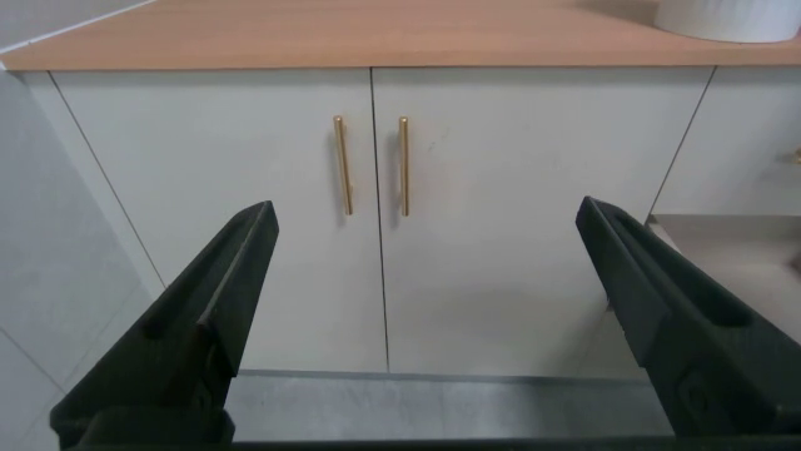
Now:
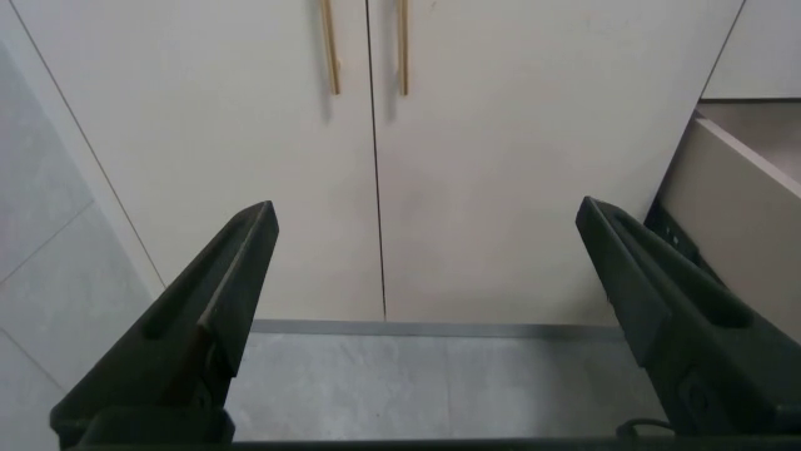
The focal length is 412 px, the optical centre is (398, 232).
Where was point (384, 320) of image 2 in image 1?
[388, 370]
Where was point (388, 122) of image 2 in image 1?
[392, 227]
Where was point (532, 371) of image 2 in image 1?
[518, 413]
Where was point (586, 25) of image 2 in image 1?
[554, 162]
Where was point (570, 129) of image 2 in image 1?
[544, 233]
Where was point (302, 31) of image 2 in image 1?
[321, 165]
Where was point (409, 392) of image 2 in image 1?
[410, 433]
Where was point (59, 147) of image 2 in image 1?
[114, 242]
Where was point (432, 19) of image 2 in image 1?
[428, 157]
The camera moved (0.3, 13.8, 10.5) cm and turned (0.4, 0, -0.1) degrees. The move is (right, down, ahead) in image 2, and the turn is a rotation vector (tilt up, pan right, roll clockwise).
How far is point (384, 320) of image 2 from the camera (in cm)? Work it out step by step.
Match in image 1: (388, 370)
Lens distortion: small
With the camera's turn undone = (388, 370) rotated by (-0.4, 0, 0.1) degrees = (388, 373)
Shift in y = 373 − 320 = 53 px
Pixels from centre = 373 − 232 = 141 px
Depth = (focal length × move down − pixels from centre × move ahead) / shift = (412 × 13.8 − 141 × 10.5) / 53 = (5685.6 − 1480.5) / 53 = 4205.1 / 53 = 79.3 cm
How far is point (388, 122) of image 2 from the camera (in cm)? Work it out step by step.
Match in image 1: (392, 227)
Lens distortion: small
With the camera's turn undone = (392, 227) rotated by (-0.4, 0, 0.1) degrees = (392, 230)
Shift in y = 230 − 122 = 108 px
Pixels from centre = 230 − 232 = -2 px
Depth = (focal length × move down − pixels from centre × move ahead) / shift = (412 × 13.8 − (-2) × 10.5) / 108 = (5685.6 − (-21)) / 108 = 5706.6 / 108 = 52.8 cm
